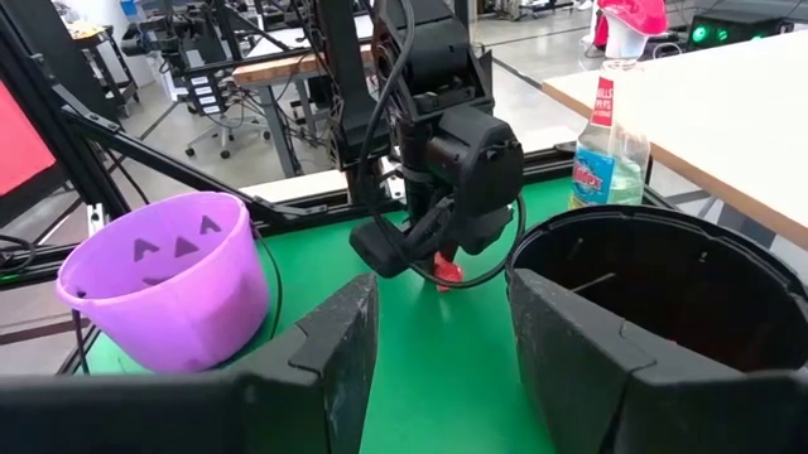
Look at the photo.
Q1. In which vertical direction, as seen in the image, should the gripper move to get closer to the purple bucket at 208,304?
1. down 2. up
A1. 1. down

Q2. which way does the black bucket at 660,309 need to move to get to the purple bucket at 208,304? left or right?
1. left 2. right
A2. 1. left

